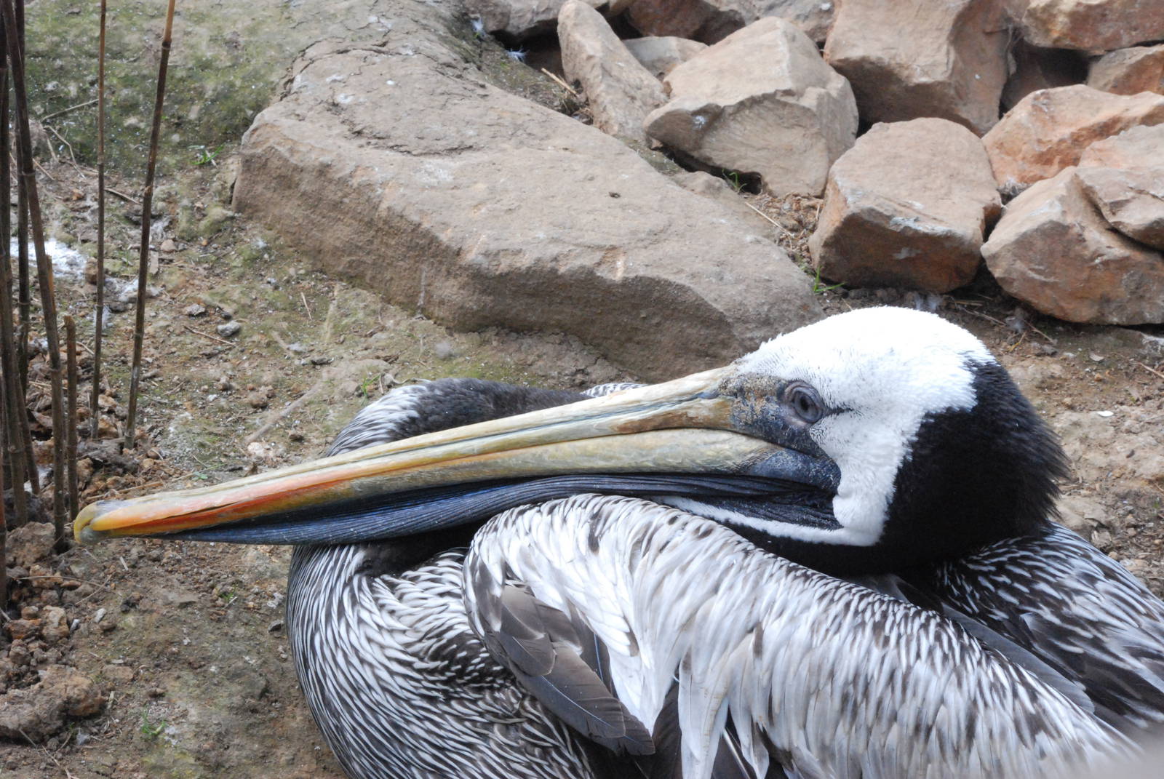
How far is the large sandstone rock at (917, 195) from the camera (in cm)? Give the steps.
Endpoints: (819, 213), (1001, 212)
Real size: about 12.9 cm
Size in pixels = sqrt((1001 - 819)^2 + (213 - 212)^2) = 182 px
Focal length: about 4170 px
Distance from the camera = focal length * real size / size in pixels = 4170 * 12.9 / 182 = 295.6 cm
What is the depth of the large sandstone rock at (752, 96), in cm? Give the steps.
Endpoints: (678, 65), (851, 146)
Real size: about 14.1 cm
Size in pixels = sqrt((851 - 678)^2 + (146 - 65)^2) = 191 px
Distance from the camera = focal length * real size / size in pixels = 4170 * 14.1 / 191 = 307.8 cm
